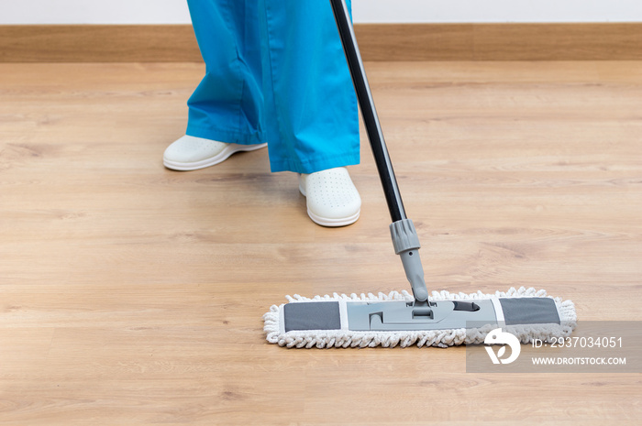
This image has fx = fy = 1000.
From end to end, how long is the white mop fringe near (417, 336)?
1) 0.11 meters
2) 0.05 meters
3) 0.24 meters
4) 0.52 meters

4)

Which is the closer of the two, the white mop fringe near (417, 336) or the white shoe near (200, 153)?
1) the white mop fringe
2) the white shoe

1)

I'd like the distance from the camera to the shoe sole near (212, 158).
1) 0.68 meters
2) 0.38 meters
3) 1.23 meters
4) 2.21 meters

4)

